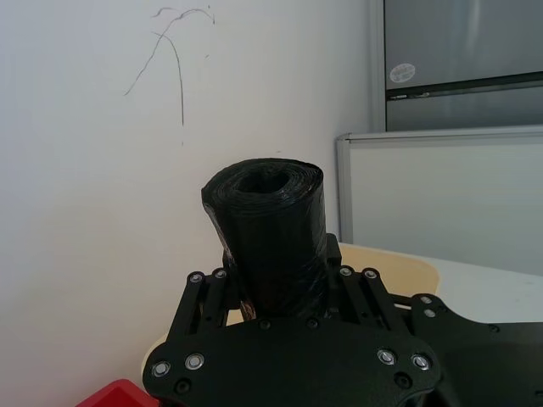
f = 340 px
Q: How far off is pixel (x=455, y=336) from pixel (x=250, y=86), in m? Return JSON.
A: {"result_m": 0.432}
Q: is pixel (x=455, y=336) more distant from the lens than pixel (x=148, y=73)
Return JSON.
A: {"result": false}
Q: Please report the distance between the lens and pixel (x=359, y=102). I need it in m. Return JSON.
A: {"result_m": 0.921}
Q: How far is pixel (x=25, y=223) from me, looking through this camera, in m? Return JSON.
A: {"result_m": 0.284}
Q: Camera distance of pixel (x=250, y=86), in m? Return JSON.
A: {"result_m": 0.496}
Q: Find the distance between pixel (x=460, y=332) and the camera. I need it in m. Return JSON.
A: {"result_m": 0.157}
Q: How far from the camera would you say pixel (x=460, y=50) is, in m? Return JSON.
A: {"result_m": 1.011}
